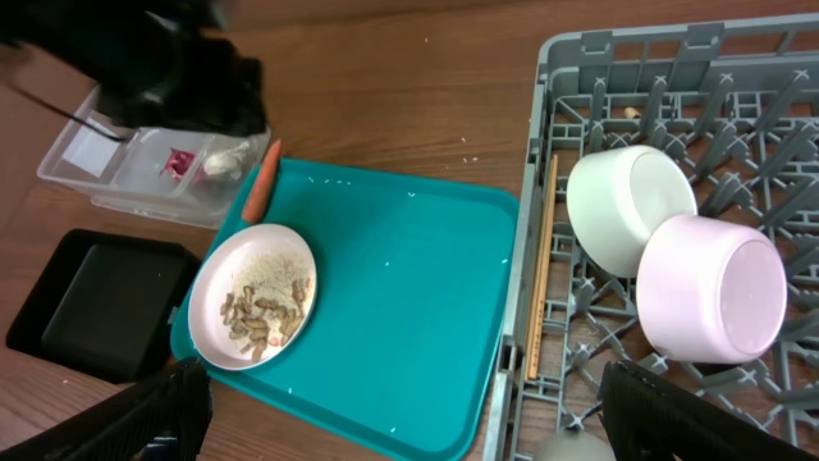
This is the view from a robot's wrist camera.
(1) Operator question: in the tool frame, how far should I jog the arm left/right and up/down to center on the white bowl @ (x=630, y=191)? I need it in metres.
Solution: Right by 0.174 m, then down by 0.037 m
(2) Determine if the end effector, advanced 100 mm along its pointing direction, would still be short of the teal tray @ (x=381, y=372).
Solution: Yes
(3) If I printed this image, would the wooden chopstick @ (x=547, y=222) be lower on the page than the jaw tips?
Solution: No
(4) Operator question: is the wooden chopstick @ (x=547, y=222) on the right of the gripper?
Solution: Yes
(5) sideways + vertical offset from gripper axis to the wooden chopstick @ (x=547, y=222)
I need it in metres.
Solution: Right by 0.147 m, then down by 0.106 m
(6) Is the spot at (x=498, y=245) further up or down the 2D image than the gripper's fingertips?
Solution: Up
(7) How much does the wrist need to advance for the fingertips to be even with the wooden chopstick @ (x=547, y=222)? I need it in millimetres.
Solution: About 333 mm
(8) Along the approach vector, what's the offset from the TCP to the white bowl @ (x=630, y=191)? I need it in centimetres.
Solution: About 23.6 cm
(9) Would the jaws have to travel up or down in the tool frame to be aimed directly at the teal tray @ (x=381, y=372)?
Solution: Down
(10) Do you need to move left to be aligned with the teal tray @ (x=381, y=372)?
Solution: Yes
